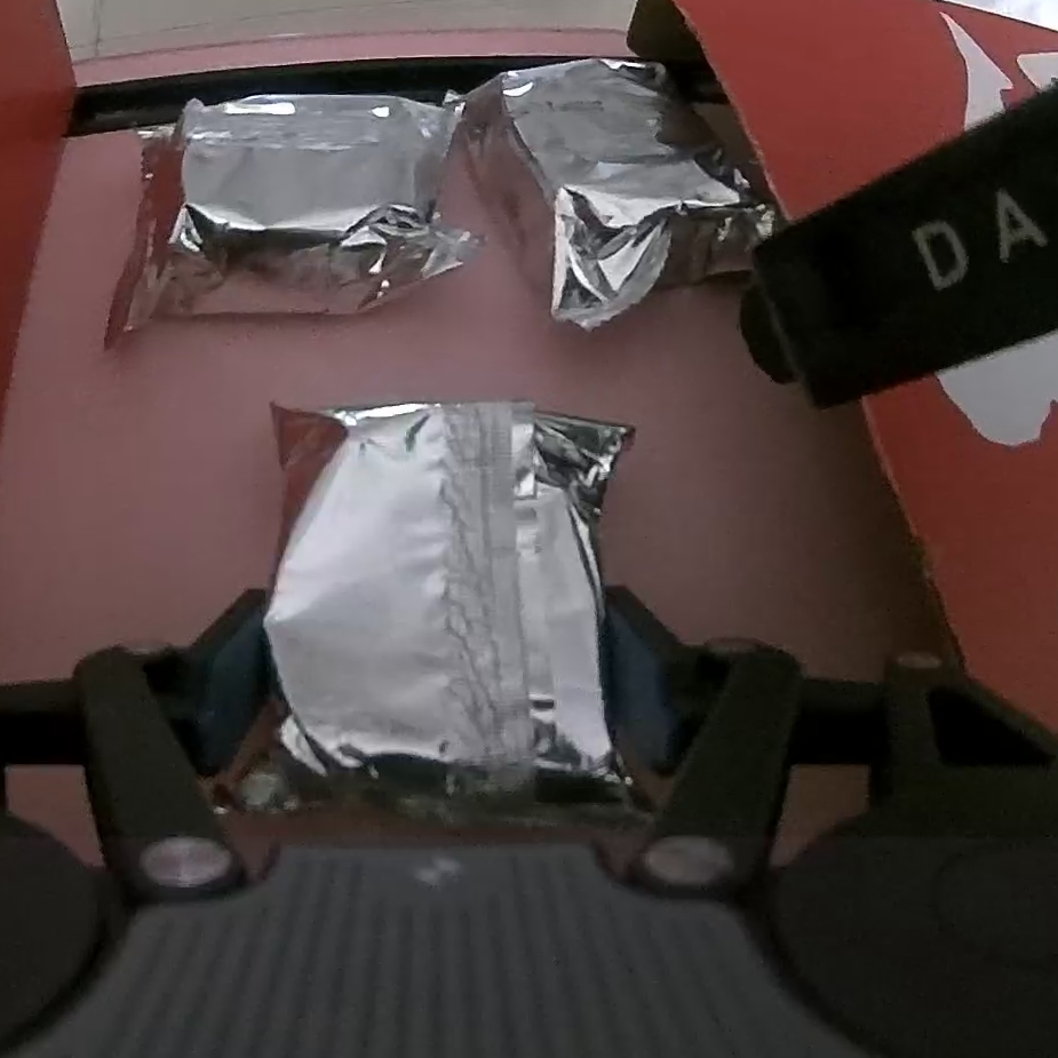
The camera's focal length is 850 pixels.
If the foil pack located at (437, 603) and the foil packet located at (615, 190) were accidentally swapped, on which side of the foil pack would the foil packet located at (615, 190) then be, right or left?
1. left
2. right

1. left

In a Cartesian frame with y pointing up over the image, would subtracting the y of the foil pack from the y of the foil packet located at (615, 190) give a positive or negative number?
1. negative
2. positive

2. positive

If y grows downward from the top of the photo, does the foil packet located at (615, 190) have a smaller y than the foil pack?
1. no
2. yes

2. yes

When the foil packet located at (615, 190) and the foil pack are slid together sideways, which edge of the foil packet located at (615, 190) makes contact, left or right?
1. right
2. left

2. left

